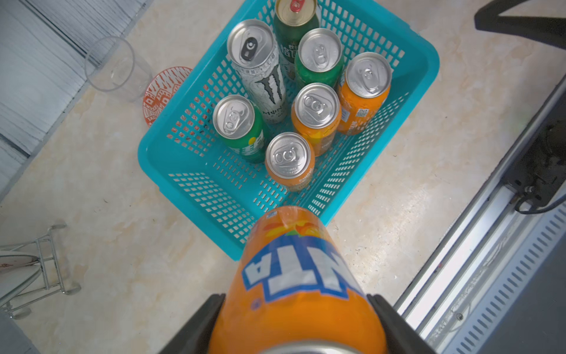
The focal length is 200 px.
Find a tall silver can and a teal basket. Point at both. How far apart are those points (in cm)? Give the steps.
Tall silver can: at (252, 43), depth ≈ 21.7 cm
Teal basket: at (223, 191), depth ≈ 34.0 cm
Difference across the image ≈ 17.1 cm
Depth difference = 34.0 − 21.7 = 12.3 cm
Straight-line distance = √(difference across the image² + depth difference²) = √(17.1² + 12.3²) = 21.1 cm
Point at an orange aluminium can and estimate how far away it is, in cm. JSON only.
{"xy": [295, 303], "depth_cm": 6.0}
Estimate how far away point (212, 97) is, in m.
0.304
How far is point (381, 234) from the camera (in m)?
0.335
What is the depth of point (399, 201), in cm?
33.7
